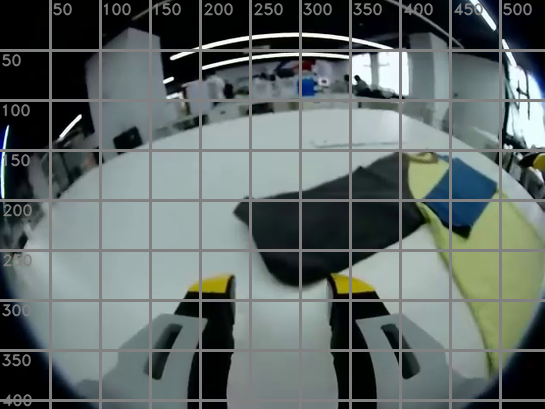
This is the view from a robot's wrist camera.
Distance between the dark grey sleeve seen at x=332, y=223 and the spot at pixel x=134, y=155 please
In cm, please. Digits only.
95.6
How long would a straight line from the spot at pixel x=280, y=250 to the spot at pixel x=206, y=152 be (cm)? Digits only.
39.7
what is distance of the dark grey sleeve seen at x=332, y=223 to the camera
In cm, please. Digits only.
17.7
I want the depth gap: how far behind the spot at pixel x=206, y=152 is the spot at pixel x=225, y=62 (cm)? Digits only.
408.8
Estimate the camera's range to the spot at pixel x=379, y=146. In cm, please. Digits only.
37.6
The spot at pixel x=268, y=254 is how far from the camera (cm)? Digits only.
14.6
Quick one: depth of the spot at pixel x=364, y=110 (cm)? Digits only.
82.6
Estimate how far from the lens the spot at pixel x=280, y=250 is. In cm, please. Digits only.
15.0
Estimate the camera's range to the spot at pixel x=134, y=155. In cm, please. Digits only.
67.2
